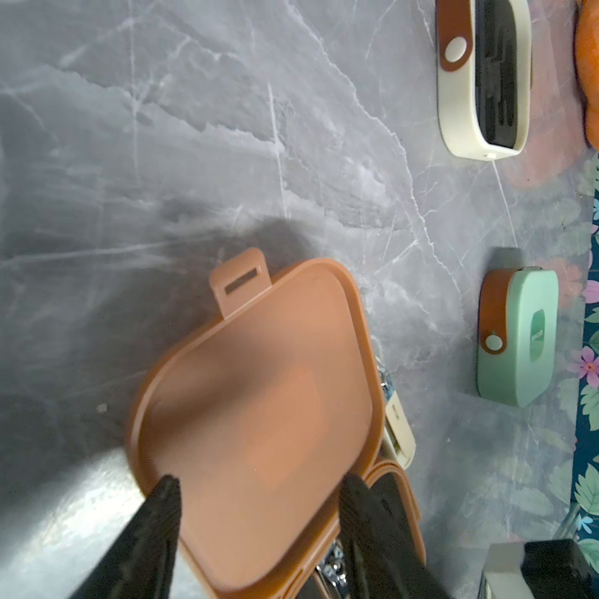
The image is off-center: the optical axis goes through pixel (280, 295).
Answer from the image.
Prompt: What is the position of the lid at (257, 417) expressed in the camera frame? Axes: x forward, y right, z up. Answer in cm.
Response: (13.2, -0.4, -4.3)

